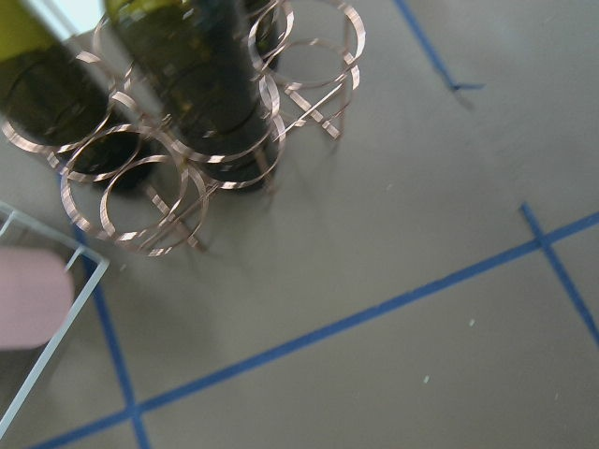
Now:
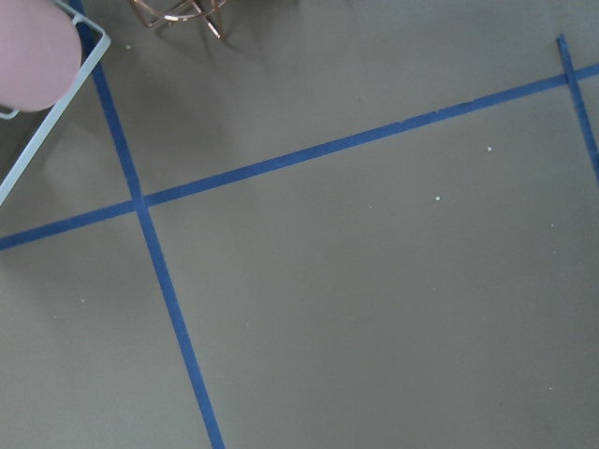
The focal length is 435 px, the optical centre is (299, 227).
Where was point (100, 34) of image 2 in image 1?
[98, 261]
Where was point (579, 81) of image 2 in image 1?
[552, 244]
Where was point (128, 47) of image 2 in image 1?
[124, 265]
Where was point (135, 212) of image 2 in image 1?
[129, 421]
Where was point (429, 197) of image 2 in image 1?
[418, 379]
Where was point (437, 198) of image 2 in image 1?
[426, 380]
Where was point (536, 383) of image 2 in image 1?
out of view
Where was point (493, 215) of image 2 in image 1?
[488, 392]
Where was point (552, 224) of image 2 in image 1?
[555, 396]
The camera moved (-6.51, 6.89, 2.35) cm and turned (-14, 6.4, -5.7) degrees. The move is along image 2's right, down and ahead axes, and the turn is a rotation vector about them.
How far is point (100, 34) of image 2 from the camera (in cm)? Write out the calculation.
Match in image 1: (98, 261)
Lens distortion: small
Without the rotation = (98, 261) rotated by (14, -6.4, 5.7) degrees = (34, 128)
Disparity in y = 128 - 34 = 94 px
Pixels from centre = 128 - 227 = -99 px
Depth = (focal length × move down - pixels from centre × move ahead) / disparity = (435 × 6.89 - (-99) × 2.35) / 94 = (2997.15 - (-232.65)) / 94 = 3229.8 / 94 = 34.4 cm
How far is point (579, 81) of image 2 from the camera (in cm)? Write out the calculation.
Match in image 1: (552, 244)
Lens distortion: small
Without the rotation = (552, 244) rotated by (14, -6.4, 5.7) degrees = (496, 161)
Disparity in x = 496 - 579 = -83 px
Pixels from centre = 496 - 299 = 197 px
Depth = (focal length × move right - pixels from centre × move ahead) / disparity = (435 × (-6.51) - 197 × 2.35) / (-83) = (-2831.85 - 462.95) / (-83) = -3294.8 / (-83) = 39.7 cm
